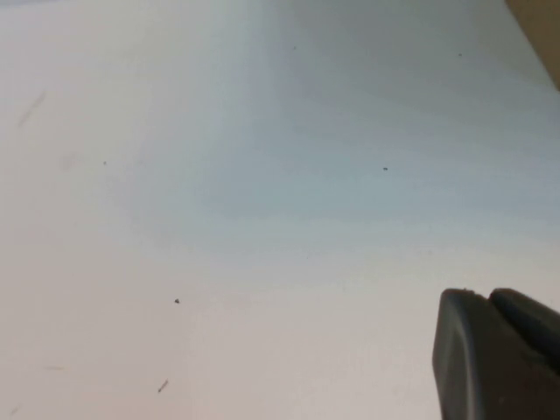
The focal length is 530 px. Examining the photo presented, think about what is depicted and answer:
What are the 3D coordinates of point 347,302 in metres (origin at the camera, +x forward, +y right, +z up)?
(0.267, 0.037, -0.043)

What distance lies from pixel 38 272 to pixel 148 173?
0.280ft

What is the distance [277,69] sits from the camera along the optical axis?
0.409 metres

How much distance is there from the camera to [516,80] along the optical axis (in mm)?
377

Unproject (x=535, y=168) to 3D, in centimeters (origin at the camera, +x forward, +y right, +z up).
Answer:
(30.3, 14.8, 2.7)

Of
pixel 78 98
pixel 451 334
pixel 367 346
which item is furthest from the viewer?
pixel 78 98

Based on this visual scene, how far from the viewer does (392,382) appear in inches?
9.64

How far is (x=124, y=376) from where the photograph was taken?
259 mm

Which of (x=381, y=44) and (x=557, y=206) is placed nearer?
(x=557, y=206)

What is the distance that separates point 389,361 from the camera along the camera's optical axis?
249 mm

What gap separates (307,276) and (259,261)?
28 mm

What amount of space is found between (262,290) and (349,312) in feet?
0.151

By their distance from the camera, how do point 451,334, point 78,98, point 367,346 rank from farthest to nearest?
point 78,98
point 367,346
point 451,334

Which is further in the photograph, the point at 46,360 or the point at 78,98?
the point at 78,98

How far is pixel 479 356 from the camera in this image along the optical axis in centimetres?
8.6

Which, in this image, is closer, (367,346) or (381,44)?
(367,346)

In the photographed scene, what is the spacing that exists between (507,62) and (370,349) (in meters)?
0.260

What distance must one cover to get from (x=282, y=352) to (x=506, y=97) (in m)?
0.234

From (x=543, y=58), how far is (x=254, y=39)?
0.220 m

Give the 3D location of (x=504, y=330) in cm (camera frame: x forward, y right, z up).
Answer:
(9.5, 4.1, -2.0)

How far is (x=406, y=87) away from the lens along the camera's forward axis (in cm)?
37.9

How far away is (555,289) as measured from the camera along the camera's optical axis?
253 mm

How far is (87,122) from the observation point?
0.368 meters
